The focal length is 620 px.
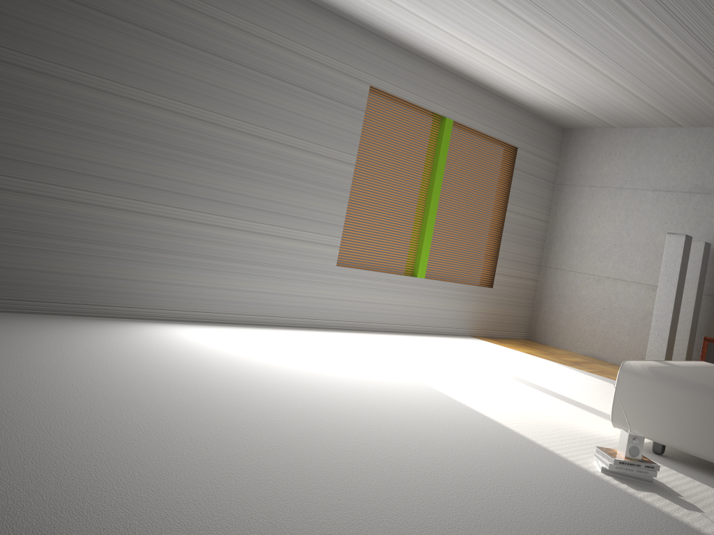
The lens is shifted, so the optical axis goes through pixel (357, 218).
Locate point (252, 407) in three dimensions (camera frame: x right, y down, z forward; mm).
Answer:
(-554, 1006, 3278)

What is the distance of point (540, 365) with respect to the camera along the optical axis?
21.9 feet

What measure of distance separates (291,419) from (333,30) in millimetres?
4104

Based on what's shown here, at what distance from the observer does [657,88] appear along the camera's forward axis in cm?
656

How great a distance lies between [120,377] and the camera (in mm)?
3371

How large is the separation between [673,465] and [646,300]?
15.0 feet

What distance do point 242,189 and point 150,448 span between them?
333 cm

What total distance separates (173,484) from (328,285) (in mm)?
4204

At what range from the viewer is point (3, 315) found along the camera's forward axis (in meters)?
4.30

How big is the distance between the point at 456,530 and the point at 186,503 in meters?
0.97

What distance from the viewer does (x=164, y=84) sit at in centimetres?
501

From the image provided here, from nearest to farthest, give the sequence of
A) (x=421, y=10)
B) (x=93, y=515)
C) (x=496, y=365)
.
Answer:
(x=93, y=515)
(x=421, y=10)
(x=496, y=365)

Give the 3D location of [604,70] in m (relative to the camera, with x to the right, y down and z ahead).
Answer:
(2.53, -1.51, 6.32)

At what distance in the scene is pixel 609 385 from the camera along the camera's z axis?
6178mm

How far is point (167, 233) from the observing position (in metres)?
5.16

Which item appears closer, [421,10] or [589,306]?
[421,10]

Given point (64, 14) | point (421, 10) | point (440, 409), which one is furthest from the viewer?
point (421, 10)

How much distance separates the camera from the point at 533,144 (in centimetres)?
859

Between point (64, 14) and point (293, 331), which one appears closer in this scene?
point (64, 14)

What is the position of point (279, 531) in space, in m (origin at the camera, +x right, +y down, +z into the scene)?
(-0.25, 1.02, 2.01)

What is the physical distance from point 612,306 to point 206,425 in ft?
21.9

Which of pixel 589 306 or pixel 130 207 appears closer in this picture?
pixel 130 207

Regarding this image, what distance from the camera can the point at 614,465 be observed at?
324 centimetres
